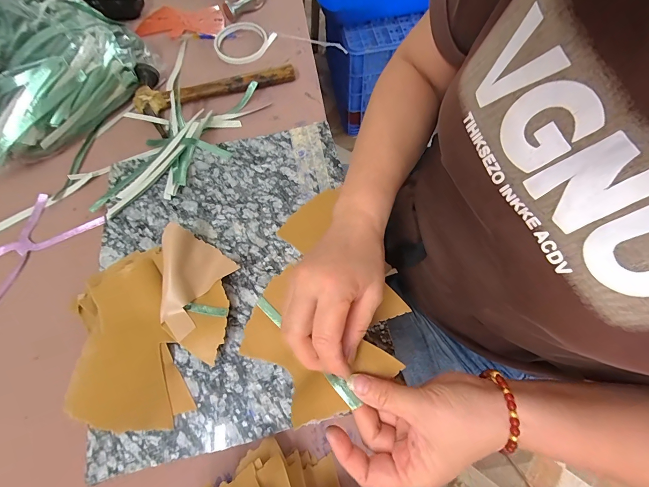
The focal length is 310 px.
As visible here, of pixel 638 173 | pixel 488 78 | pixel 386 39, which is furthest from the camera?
pixel 386 39

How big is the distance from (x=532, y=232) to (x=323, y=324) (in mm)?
152

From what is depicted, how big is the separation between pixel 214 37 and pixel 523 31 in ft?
1.707

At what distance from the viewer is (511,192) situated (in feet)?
0.673

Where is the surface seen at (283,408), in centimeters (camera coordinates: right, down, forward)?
(-3.8, 15.2, 28.4)

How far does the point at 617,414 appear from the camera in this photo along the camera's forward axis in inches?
8.63

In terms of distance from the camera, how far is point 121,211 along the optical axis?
379 mm

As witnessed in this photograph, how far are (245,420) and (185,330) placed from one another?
10.2cm

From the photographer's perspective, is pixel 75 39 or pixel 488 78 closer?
pixel 488 78

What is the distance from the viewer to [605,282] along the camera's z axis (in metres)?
0.170

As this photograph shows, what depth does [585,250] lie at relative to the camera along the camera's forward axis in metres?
0.177

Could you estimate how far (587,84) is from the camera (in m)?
0.172

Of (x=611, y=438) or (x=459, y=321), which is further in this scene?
(x=459, y=321)

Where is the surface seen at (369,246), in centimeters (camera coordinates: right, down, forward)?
(3.6, 0.2, 24.5)

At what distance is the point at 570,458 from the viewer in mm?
217

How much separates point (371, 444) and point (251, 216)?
0.857 feet

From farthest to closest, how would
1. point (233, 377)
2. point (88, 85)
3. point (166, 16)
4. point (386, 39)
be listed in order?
point (386, 39), point (166, 16), point (88, 85), point (233, 377)

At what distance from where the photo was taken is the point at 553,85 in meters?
0.181

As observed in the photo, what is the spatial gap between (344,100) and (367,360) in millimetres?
1244

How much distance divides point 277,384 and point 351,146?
1.215 m

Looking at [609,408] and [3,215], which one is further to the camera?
[3,215]

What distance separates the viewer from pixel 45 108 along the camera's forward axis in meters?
0.391

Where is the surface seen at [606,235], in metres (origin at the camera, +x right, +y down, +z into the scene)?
(0.155, -0.004, 0.169)
